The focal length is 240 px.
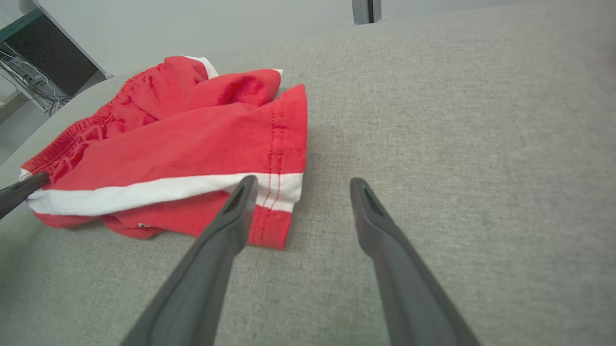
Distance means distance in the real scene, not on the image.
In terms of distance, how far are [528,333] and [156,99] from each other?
12.00 inches

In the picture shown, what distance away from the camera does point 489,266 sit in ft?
0.352

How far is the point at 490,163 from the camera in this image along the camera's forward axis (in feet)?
0.441

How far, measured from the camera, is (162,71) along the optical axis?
240 millimetres

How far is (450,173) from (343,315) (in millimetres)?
99

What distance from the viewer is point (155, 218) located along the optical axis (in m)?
0.151

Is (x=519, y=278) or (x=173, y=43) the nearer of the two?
(x=519, y=278)

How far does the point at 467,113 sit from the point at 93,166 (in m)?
0.291

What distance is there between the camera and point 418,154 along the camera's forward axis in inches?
5.91

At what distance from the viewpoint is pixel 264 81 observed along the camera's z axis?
19.2cm

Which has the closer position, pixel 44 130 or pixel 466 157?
pixel 466 157

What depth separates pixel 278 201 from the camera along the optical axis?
129 millimetres

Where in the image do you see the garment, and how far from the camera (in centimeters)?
[183, 143], 14.7 centimeters

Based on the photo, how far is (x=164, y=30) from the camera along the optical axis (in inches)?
27.40

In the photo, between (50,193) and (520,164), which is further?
(50,193)

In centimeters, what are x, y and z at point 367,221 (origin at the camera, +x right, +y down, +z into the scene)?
(2.2, 1.8, 8.3)

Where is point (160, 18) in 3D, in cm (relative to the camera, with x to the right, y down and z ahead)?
(-42.3, -44.2, 66.4)

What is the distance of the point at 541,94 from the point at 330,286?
0.189 m
